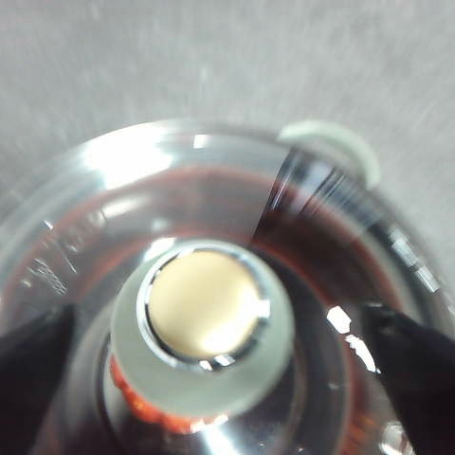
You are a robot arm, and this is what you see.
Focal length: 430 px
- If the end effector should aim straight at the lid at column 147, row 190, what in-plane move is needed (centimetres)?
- Left 4.4 centimeters; up 0.2 centimeters
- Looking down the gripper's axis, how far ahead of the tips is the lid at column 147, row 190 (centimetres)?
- 13.6 centimeters
